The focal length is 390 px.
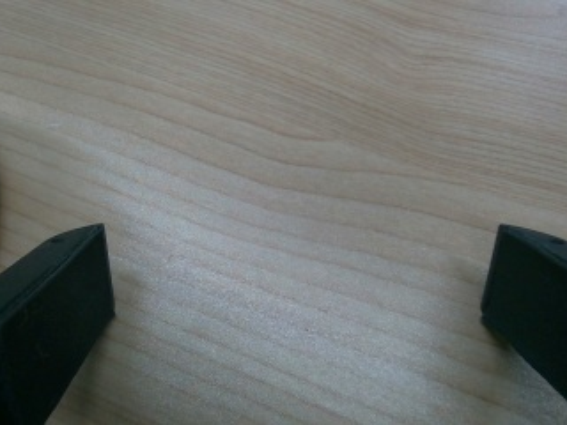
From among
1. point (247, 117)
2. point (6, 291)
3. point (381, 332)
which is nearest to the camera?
point (6, 291)

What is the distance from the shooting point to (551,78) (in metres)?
0.135

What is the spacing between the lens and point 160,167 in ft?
0.389

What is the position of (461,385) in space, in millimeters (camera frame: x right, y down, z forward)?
(43, 42, 96)

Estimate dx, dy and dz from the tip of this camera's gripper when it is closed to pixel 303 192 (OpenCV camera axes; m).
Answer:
(0.004, -0.013, 0.004)

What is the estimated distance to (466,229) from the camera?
0.373 ft

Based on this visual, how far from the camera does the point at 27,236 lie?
0.354 feet

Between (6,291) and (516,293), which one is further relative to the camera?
(516,293)

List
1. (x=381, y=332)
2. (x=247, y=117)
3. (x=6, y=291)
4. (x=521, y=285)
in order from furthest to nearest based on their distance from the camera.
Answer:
(x=247, y=117) → (x=381, y=332) → (x=521, y=285) → (x=6, y=291)

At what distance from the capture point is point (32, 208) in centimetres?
11.2

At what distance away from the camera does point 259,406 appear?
92 millimetres

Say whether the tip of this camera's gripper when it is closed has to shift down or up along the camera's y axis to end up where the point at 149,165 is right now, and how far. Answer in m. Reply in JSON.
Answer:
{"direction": "up", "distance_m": 0.021}

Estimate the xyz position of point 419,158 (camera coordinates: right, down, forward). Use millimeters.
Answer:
(42, -17, 122)

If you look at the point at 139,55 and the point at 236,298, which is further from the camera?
the point at 139,55

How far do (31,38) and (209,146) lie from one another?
0.277ft

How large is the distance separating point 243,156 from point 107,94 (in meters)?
0.054

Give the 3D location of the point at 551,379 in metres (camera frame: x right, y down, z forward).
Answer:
(0.049, 0.030, 0.072)

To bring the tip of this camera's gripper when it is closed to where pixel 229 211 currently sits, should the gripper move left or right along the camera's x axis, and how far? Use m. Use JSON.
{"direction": "left", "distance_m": 0.018}

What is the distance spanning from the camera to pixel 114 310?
0.322 ft

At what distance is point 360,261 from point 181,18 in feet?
0.367

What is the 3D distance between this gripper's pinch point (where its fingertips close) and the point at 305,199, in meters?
0.012

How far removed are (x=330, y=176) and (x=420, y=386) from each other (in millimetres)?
62

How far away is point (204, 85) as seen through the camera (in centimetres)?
13.0

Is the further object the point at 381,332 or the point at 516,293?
the point at 381,332

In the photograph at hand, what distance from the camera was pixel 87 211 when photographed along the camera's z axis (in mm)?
112

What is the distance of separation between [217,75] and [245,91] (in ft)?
0.040

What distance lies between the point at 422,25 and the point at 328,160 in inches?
2.74
